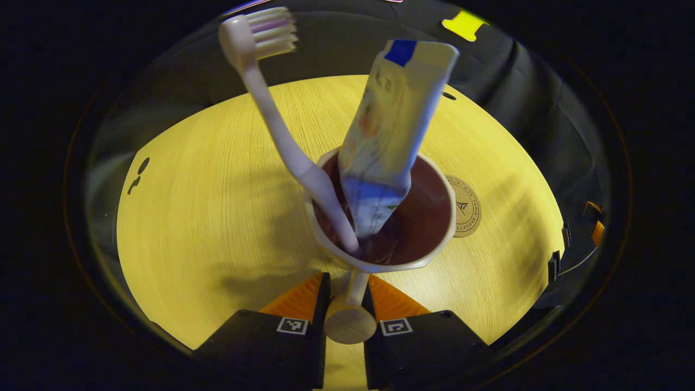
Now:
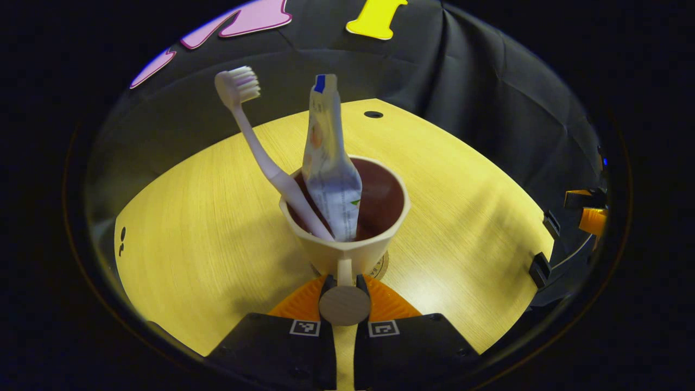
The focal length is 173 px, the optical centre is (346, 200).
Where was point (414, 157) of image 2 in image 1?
[489, 141]
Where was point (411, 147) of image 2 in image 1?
[486, 132]
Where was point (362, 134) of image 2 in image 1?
[450, 108]
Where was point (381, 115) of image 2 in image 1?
[458, 97]
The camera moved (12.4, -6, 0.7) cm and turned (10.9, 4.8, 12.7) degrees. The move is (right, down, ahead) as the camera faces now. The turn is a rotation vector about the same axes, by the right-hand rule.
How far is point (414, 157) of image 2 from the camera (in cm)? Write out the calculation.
In image 1: (489, 141)
Lens distortion: too large to triangulate
Depth by eye ≈ 30.6 cm
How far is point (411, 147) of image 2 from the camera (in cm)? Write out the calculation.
In image 1: (486, 132)
Lens distortion: too large to triangulate
Depth by eye ≈ 32.5 cm
